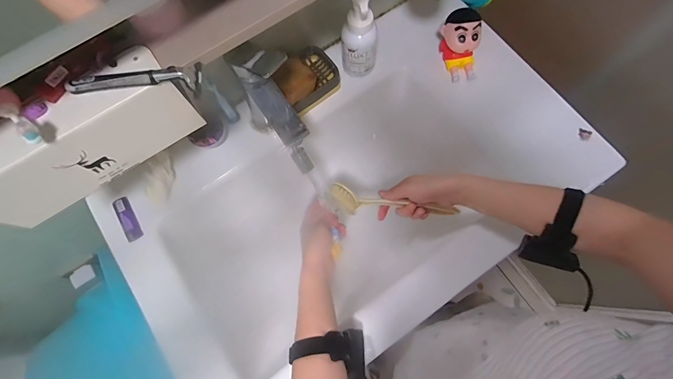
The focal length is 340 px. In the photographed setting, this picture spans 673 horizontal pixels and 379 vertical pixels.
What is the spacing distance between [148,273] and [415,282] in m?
0.447

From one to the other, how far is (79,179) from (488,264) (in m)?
0.576

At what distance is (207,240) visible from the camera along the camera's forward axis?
61.3 centimetres

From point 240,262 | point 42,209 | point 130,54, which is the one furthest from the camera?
point 240,262

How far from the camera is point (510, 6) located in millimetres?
641

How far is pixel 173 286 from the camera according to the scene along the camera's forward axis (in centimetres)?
56.0

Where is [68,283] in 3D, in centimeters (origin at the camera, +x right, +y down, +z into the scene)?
(-59.0, 20.7, 74.4)

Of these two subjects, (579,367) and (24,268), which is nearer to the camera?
(579,367)

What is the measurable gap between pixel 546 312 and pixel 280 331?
1056mm

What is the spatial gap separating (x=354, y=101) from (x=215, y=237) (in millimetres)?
396

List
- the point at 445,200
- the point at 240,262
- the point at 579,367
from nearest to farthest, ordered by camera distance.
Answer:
the point at 579,367, the point at 445,200, the point at 240,262

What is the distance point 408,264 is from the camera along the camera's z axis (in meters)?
0.600

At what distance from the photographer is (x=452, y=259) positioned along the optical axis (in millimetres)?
579

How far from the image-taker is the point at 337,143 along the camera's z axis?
2.429 ft

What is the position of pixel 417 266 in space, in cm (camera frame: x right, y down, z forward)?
(14.3, 13.5, 59.5)

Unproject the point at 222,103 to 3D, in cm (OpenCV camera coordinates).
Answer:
(-19.0, -14.4, 56.7)

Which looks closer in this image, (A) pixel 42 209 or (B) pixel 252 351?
(A) pixel 42 209

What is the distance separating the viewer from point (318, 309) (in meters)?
0.454

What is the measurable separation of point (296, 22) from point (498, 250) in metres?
0.539

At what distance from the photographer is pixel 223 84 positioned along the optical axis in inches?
23.79

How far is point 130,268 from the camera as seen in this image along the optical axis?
552 millimetres

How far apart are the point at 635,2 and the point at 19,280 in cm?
110.0

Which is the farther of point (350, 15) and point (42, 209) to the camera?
point (350, 15)
